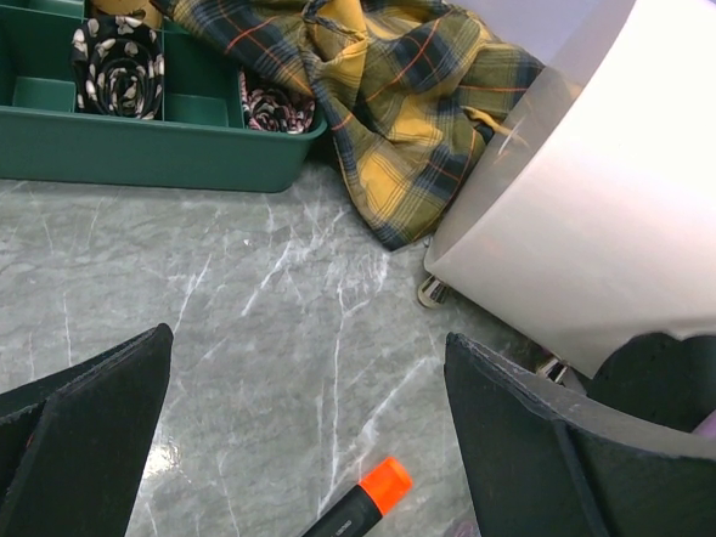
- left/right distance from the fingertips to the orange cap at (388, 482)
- Right 5.0 cm
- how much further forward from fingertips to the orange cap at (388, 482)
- 2.3 cm
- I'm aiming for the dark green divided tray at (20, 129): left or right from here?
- Left
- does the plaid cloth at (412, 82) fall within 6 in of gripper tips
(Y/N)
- N
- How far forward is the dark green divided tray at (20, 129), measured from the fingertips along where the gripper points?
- 19.2 cm
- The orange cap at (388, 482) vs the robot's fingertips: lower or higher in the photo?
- Lower
